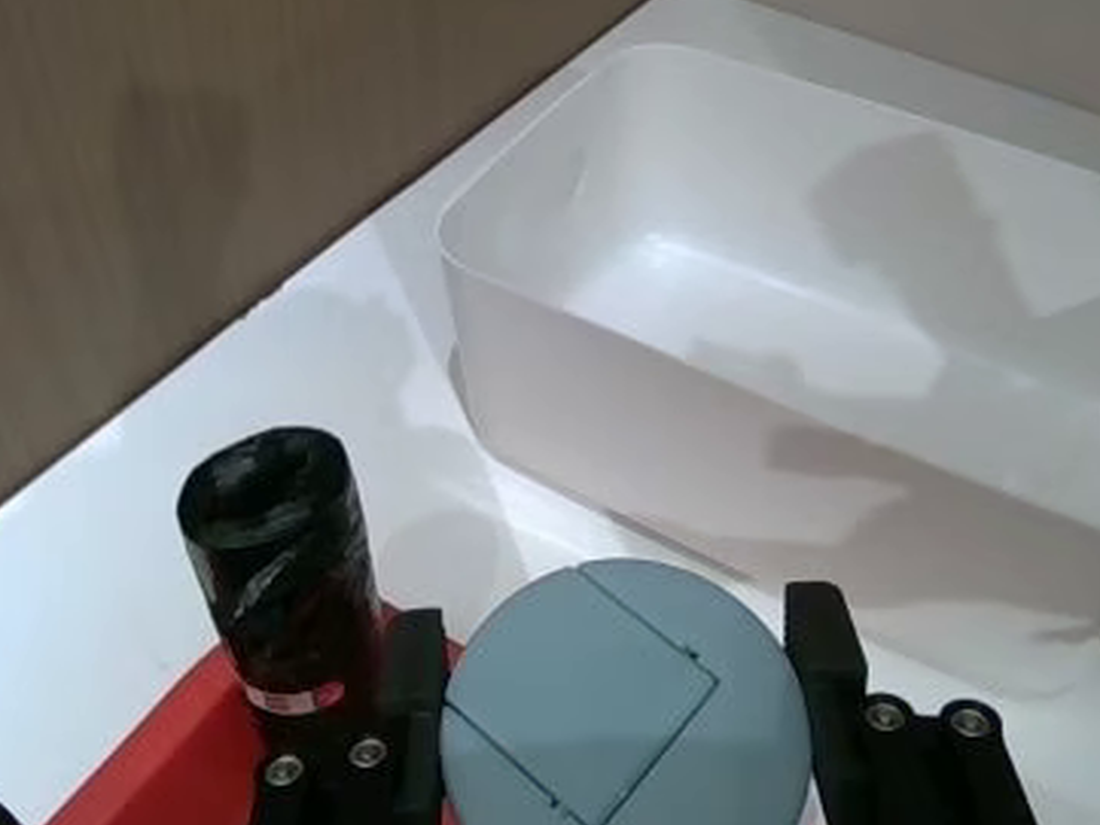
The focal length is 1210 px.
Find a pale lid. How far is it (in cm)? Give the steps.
Pixel: (623, 735)
Opposite edges: (440, 747), (804, 712)
Size in pixels = sqrt((804 - 440)**2 + (747 - 712)**2) = 366 px
True size ~ 4.9 cm
Distance from the camera = focal length * true size / size in pixels = 1210 * 4.9 / 366 = 16.2 cm
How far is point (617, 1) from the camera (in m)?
0.830
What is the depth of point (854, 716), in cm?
15.9
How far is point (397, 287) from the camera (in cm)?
63.1
